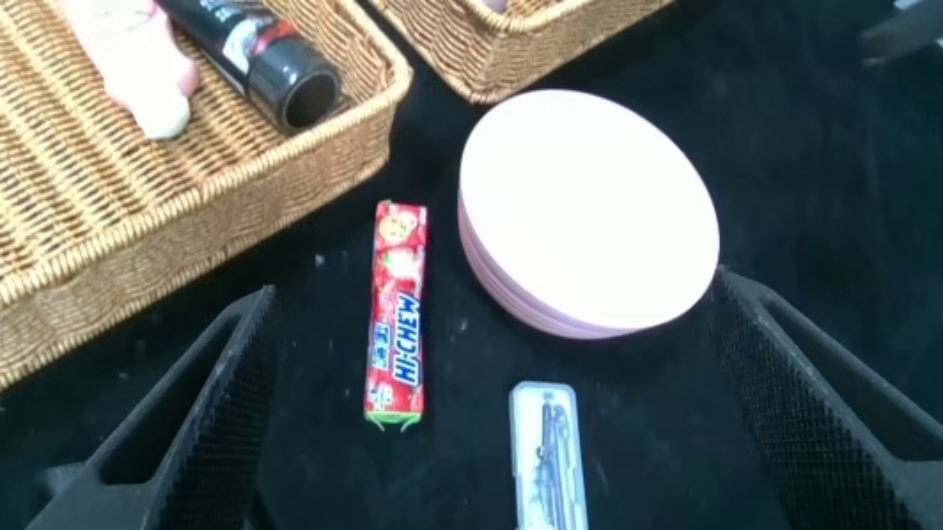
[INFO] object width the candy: 1.0 inches
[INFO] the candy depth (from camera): 11.9 inches
